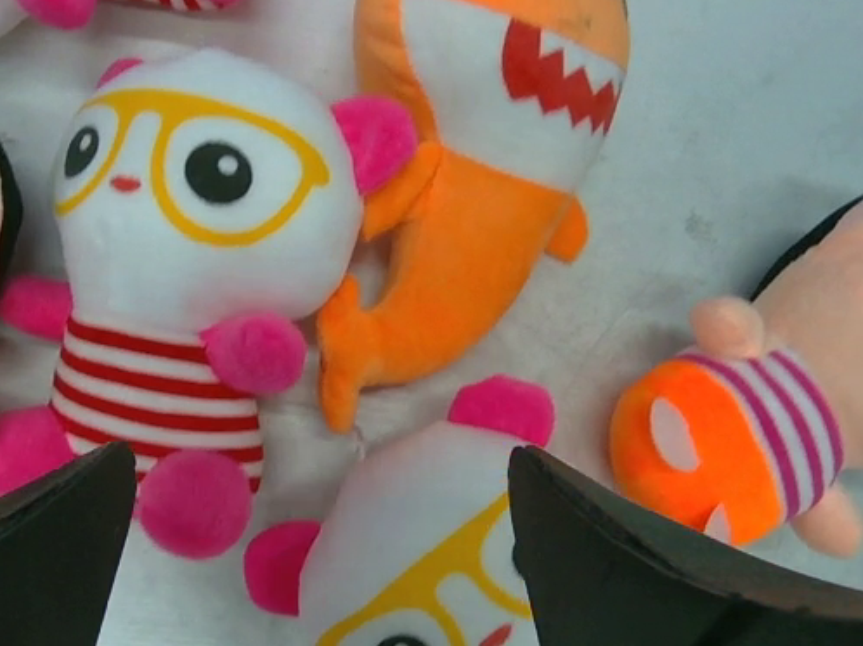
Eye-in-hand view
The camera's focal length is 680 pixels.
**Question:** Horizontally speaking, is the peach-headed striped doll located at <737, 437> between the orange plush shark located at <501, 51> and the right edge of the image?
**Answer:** yes

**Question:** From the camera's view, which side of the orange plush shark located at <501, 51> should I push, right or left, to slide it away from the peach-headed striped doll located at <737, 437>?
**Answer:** right

